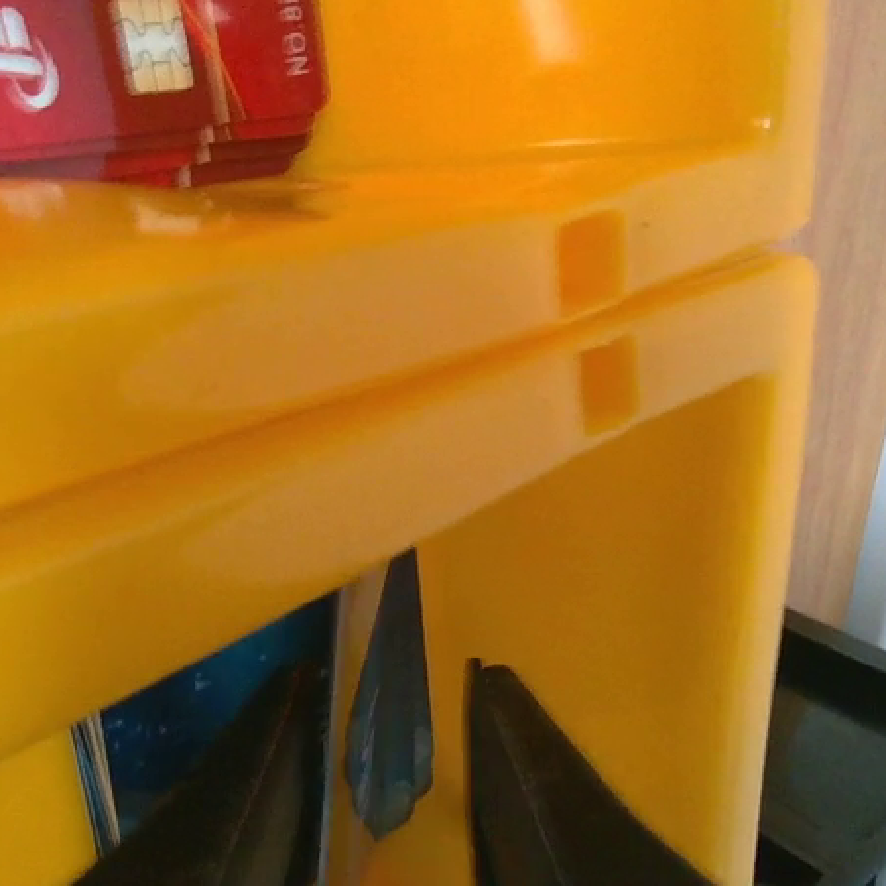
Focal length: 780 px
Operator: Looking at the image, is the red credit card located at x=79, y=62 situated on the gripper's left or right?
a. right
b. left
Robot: b.
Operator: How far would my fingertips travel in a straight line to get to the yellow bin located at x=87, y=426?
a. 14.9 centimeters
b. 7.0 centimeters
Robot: b.
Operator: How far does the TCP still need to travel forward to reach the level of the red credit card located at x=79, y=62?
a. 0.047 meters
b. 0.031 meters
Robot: b.
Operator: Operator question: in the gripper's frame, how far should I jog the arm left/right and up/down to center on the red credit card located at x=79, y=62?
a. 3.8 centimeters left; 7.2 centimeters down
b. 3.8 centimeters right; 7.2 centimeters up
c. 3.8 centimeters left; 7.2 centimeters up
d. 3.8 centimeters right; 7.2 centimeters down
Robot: c.
